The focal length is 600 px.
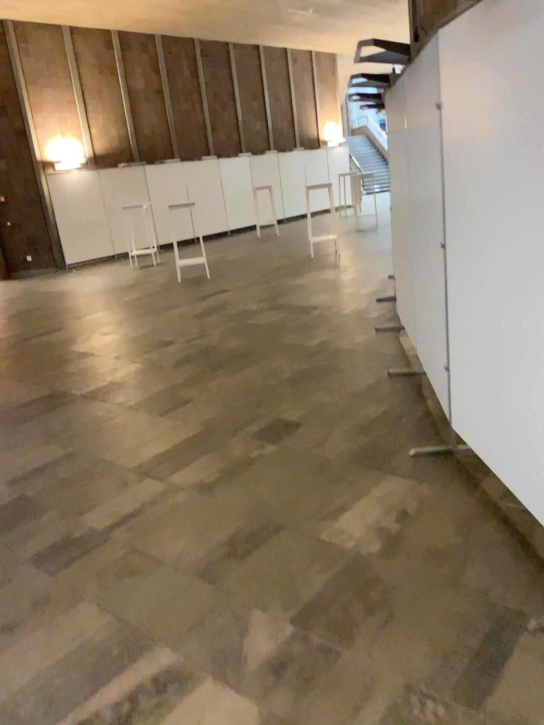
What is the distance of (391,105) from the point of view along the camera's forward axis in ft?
11.9

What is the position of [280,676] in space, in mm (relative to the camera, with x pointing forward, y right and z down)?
(1839, 30, 984)

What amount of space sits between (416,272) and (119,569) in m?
2.45

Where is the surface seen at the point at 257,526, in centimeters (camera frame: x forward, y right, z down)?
(261, -6, 75)

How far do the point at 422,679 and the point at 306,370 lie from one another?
2819 mm

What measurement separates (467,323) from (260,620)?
146 cm

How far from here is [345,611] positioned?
2074mm

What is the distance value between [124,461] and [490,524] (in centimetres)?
200

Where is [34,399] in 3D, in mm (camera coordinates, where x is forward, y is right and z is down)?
(4465, -1754, 332)

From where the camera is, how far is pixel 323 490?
2854 mm

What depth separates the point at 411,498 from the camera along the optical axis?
2703 millimetres

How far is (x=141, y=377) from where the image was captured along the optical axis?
4.64 m

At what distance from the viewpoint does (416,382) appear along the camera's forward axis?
407 centimetres

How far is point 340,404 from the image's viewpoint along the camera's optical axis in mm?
3850

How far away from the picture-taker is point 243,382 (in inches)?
171

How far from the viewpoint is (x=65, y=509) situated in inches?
117

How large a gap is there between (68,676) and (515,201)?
2114 mm

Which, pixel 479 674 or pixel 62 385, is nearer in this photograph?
pixel 479 674

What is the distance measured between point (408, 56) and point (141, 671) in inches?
118

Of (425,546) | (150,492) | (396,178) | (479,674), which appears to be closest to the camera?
(479,674)

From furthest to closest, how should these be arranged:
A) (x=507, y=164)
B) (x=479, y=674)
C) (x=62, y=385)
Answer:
(x=62, y=385) > (x=507, y=164) > (x=479, y=674)

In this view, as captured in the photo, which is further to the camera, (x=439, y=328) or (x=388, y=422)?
(x=388, y=422)

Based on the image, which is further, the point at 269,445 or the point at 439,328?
the point at 269,445
